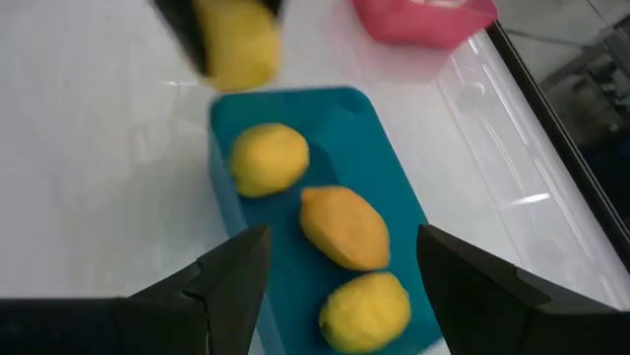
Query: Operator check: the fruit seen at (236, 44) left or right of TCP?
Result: Left.
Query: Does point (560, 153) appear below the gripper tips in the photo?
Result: No.
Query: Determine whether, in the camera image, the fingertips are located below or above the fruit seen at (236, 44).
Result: Below.
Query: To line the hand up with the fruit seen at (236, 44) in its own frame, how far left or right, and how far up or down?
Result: 0.05 metres to the left, 0.06 metres up.
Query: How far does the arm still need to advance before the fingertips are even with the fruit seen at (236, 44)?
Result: 0.08 metres.
